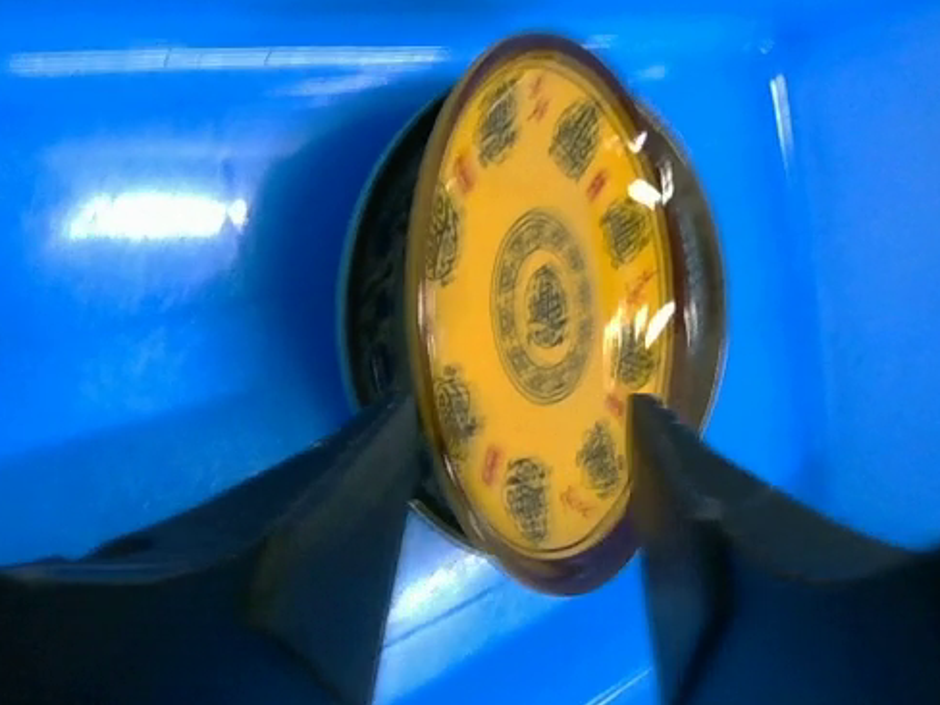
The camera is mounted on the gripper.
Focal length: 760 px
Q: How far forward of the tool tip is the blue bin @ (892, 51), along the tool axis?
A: 18.1 cm.
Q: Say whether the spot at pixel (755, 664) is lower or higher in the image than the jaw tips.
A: Lower.
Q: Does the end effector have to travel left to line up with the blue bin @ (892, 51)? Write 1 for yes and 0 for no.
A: 0
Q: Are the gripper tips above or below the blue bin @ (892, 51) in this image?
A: Below.
